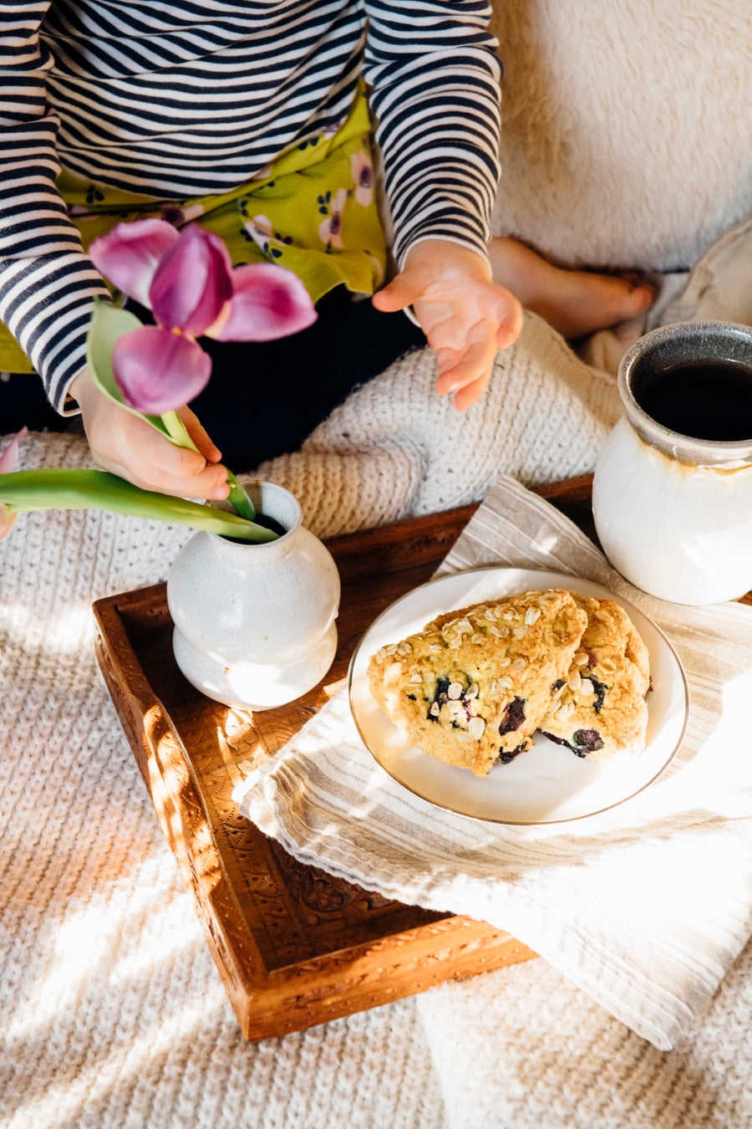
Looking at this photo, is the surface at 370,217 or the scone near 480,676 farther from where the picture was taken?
The surface at 370,217.

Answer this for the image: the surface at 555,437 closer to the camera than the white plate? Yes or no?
No.

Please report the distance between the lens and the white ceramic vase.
71.4cm.

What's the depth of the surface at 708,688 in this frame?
76.7cm.

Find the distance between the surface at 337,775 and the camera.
73.9cm.

